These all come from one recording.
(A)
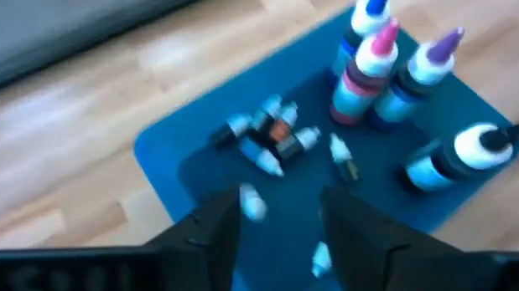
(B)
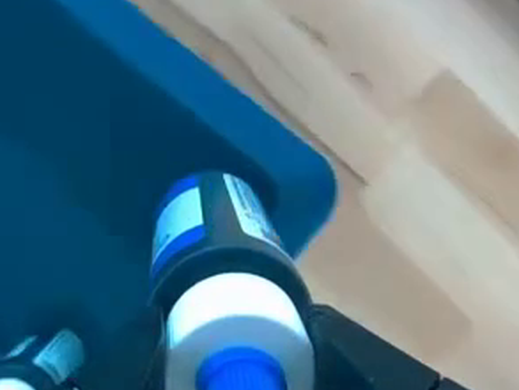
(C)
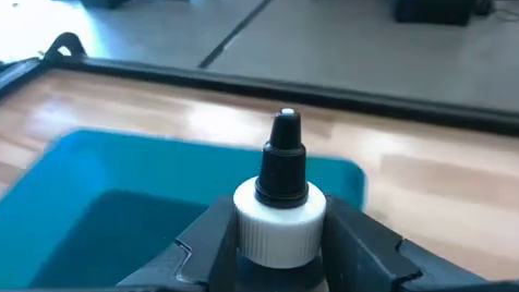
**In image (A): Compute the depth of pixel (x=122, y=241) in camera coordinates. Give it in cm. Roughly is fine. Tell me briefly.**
Approximately 25 centimetres.

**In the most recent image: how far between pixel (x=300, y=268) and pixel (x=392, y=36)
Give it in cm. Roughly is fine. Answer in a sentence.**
My estimate is 238 centimetres.

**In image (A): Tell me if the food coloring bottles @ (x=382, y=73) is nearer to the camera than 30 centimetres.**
Yes

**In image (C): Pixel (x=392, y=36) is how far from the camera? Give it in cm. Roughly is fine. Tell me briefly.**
Depth: 222 centimetres.

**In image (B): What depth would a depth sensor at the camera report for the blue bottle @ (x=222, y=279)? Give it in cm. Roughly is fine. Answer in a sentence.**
I'd estimate 10 centimetres.

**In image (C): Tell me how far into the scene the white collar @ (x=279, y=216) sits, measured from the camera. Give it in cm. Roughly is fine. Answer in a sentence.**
Its depth is about 9 centimetres.

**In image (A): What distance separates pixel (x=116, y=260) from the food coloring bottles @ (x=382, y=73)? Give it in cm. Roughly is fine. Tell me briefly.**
22 centimetres or so.

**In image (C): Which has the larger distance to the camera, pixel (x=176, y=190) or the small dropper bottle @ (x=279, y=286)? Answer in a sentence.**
Pixel (x=176, y=190) is more distant.

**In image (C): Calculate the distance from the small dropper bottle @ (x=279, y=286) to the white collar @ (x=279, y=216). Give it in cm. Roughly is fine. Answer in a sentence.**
I'd say 2 centimetres.

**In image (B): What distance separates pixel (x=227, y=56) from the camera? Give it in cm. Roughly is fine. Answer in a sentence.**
It's roughly 31 centimetres from the lens.

